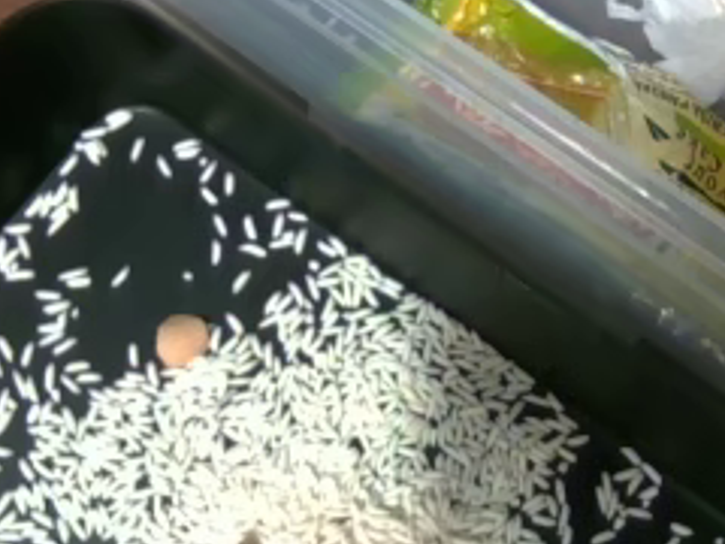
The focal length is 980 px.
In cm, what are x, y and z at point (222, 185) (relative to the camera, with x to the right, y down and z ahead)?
(-3.6, -2.2, 26.7)

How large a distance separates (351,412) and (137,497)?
56mm

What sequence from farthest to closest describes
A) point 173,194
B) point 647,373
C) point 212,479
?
point 173,194 → point 212,479 → point 647,373

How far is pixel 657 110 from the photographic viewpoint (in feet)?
0.773

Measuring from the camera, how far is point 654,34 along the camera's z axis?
24.6 centimetres

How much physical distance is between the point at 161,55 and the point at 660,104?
12.2 centimetres

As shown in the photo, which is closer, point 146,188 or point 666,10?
point 666,10

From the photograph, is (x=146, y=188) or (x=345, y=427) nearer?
(x=345, y=427)

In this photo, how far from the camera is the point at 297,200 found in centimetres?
26.3

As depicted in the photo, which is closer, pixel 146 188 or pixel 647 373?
pixel 647 373

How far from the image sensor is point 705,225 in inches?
5.91

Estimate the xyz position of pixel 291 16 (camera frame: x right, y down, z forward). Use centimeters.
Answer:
(-1.3, -5.1, 20.2)

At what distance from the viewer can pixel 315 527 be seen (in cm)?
24.1

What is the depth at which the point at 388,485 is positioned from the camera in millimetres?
242

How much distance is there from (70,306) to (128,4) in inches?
3.04

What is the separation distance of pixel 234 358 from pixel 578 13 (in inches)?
5.22

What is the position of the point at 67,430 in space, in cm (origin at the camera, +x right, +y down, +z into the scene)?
(-7.2, 4.0, 25.3)

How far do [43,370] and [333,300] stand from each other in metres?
0.075

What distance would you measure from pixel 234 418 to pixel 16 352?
58 mm

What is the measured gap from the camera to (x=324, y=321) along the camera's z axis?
0.255m

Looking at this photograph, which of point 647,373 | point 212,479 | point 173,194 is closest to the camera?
point 647,373

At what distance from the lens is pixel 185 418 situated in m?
0.251

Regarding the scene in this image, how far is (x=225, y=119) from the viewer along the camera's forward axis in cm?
25.9
